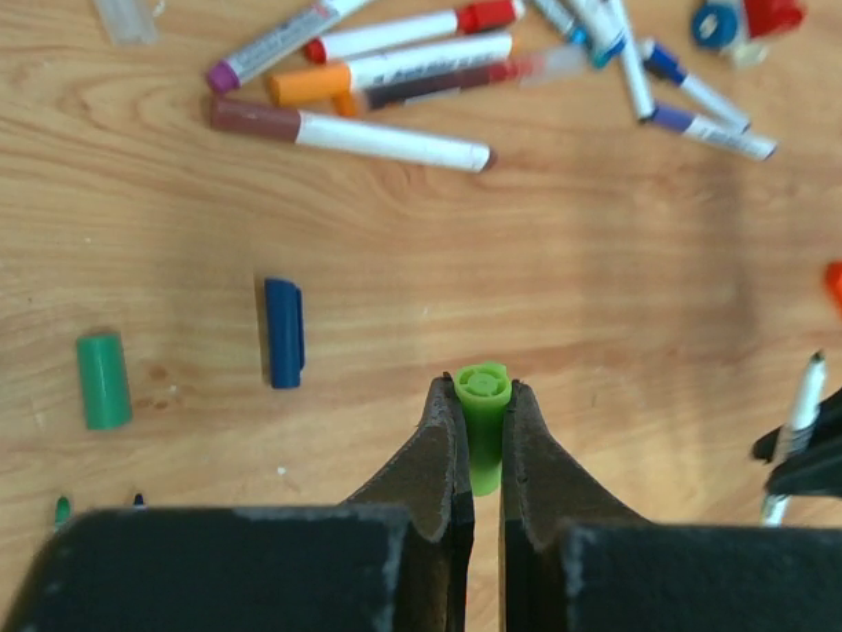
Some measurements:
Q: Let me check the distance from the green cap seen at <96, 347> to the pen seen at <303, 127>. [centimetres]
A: 11cm
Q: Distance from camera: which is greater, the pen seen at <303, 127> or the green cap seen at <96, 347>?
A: The pen
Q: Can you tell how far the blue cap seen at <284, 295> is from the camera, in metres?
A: 0.22m
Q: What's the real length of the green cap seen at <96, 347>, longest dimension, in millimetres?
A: 30mm
